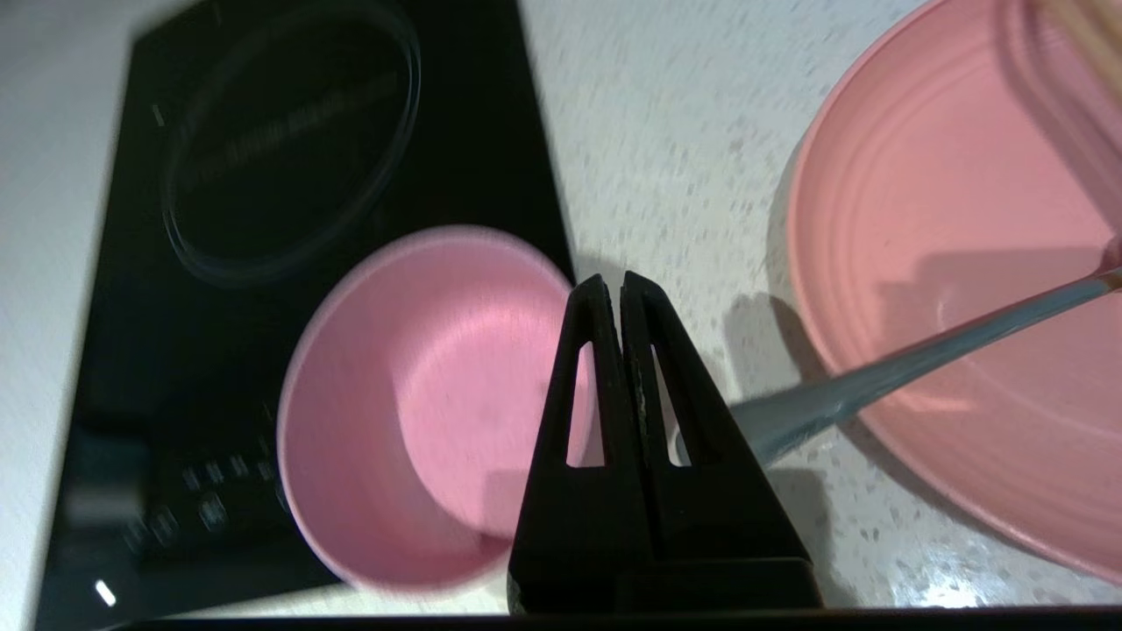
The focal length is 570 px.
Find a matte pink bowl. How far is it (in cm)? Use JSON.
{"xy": [422, 360], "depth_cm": 23.5}
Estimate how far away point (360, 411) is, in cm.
22.0
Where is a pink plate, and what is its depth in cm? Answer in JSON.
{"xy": [956, 195], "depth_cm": 18.7}
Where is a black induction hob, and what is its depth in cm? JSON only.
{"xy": [333, 124], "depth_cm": 32.2}
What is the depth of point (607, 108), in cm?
25.9
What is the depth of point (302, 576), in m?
0.240
